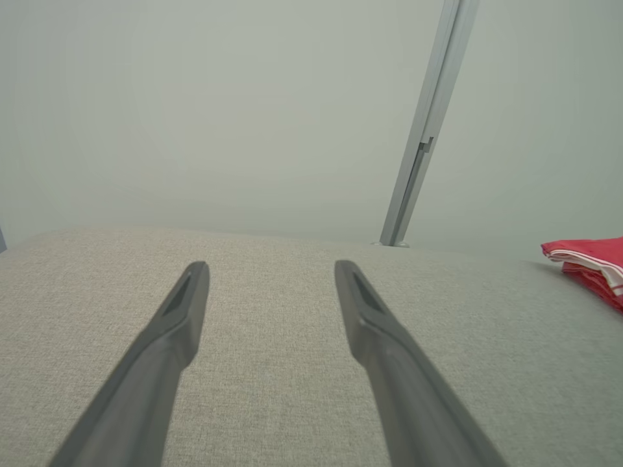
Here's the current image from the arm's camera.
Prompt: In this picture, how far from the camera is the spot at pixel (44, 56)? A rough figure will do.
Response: About 54 centimeters from the camera.

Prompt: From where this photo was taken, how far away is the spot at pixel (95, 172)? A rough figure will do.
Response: 66 centimeters or so.

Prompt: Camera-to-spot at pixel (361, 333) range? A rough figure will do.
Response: Approximately 8 centimeters.

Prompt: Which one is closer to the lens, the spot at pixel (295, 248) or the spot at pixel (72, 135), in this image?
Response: The spot at pixel (295, 248).

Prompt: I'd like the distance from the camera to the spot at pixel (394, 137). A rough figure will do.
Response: Roughly 72 centimeters from the viewpoint.

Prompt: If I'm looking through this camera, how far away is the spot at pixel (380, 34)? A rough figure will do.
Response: Its depth is about 62 centimeters.

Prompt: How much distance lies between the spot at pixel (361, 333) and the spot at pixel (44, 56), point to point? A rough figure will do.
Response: About 79 centimeters apart.

